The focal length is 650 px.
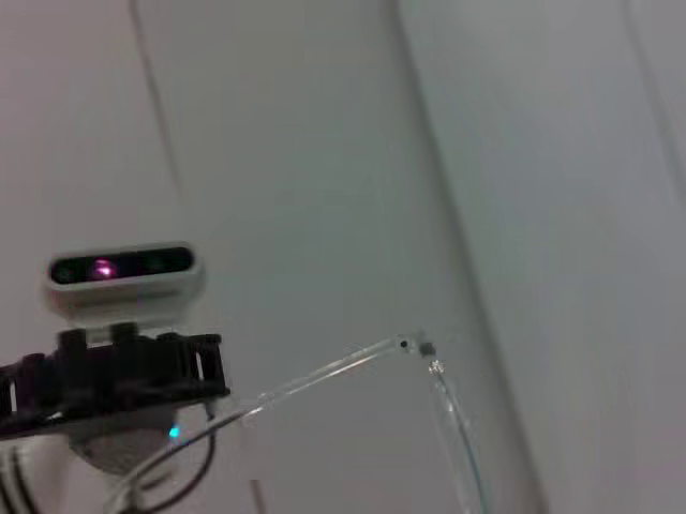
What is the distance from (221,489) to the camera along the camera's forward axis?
0.79 m

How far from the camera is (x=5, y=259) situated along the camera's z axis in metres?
0.76

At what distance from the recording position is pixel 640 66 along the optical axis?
0.49 metres

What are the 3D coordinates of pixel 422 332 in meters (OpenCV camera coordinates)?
(0.094, 0.096, 0.843)

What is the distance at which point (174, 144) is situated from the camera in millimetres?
803

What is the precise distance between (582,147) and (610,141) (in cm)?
3.4

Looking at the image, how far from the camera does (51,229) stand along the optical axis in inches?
30.26

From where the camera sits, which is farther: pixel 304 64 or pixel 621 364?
pixel 304 64

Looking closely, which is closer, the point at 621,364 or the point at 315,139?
the point at 621,364

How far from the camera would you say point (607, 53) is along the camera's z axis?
516mm

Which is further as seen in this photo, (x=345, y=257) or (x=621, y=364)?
(x=345, y=257)

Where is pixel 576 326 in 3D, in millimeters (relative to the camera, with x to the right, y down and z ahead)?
(224, 67, 647)

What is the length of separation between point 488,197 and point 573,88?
0.643ft

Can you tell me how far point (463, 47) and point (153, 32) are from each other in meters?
0.38

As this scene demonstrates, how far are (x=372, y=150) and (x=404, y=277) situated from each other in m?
0.17

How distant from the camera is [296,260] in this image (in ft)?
2.70

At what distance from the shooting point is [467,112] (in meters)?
0.73

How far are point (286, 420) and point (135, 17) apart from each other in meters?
0.53

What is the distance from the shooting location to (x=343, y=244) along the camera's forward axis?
2.744 ft

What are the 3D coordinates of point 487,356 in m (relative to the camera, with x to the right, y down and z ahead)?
(0.178, 0.127, 0.844)

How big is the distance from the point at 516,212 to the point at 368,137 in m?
0.25
